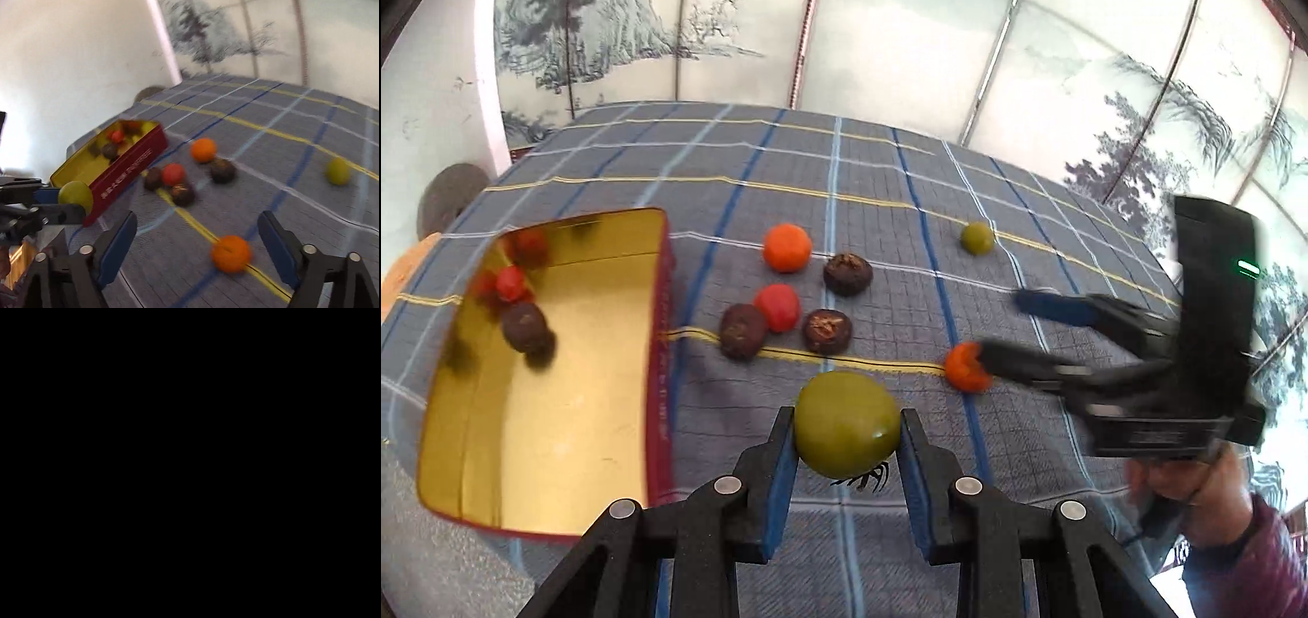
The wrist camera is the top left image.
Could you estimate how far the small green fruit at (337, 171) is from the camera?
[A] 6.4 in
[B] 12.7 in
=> A
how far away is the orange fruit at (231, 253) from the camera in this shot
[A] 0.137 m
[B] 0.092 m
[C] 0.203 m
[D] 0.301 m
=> A
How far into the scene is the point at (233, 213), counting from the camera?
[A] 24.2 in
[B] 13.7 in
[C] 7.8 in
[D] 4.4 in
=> C
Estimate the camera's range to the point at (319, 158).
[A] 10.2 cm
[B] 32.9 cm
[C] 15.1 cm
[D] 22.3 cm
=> D
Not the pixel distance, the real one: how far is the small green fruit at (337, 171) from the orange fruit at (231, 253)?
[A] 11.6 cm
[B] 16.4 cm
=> B
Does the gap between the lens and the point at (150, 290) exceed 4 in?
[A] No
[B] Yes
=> B
